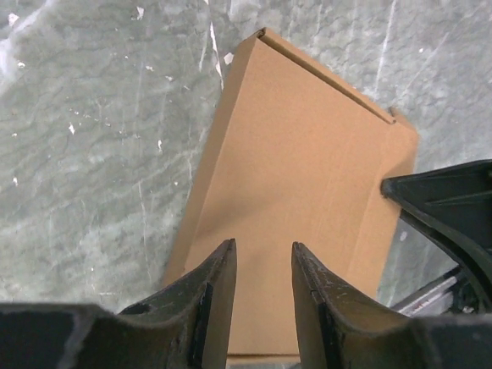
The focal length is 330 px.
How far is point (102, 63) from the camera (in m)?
0.18
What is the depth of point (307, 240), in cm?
23.5
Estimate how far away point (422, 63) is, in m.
0.32
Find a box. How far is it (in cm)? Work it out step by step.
Location: (300, 151)
Endpoints: (246, 361), (335, 75)
Size in pixels = sqrt((335 - 246)**2 + (361 - 75)**2) = 300 px
Physical size ~ 20.2 cm
Distance = focal length * physical size / size in pixels = 330 * 20.2 / 300 = 22.2 cm
